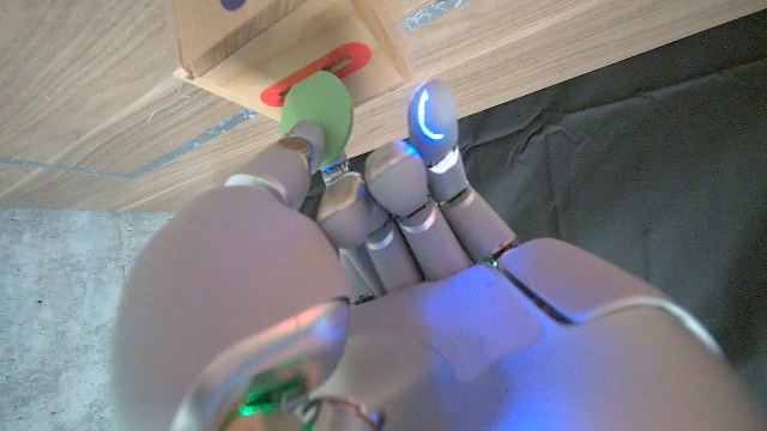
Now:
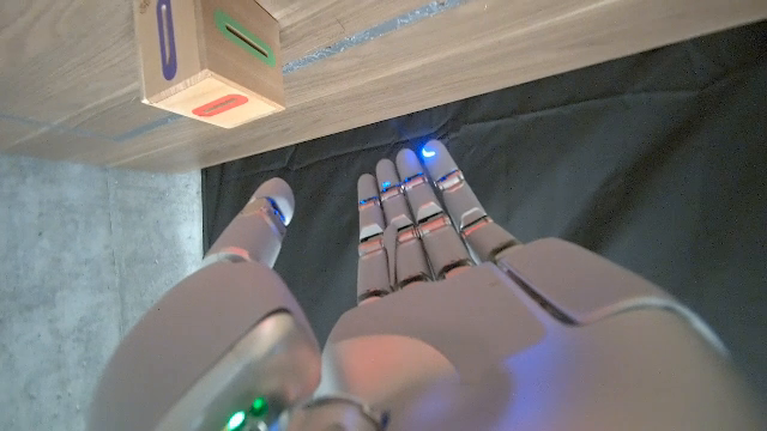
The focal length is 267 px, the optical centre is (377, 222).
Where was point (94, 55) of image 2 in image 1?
[91, 40]
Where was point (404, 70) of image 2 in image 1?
[519, 38]
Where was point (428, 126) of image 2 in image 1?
[515, 121]
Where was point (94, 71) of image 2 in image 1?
[94, 71]
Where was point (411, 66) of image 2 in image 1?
[532, 30]
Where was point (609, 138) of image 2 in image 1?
out of view
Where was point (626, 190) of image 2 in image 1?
out of view
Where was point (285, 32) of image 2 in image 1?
out of view
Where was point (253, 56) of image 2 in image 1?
out of view
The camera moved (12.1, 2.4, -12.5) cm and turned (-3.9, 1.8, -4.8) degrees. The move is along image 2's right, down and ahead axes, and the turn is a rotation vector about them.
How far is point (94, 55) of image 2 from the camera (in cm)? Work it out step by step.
Same point in image 1: (91, 40)
Lens distortion: small, but non-square pixels can throw off triangulation
Depth ≈ 30.2 cm
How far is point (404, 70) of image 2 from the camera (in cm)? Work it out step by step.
Same point in image 1: (519, 38)
Lens distortion: small, but non-square pixels can throw off triangulation
Depth ≈ 40.9 cm
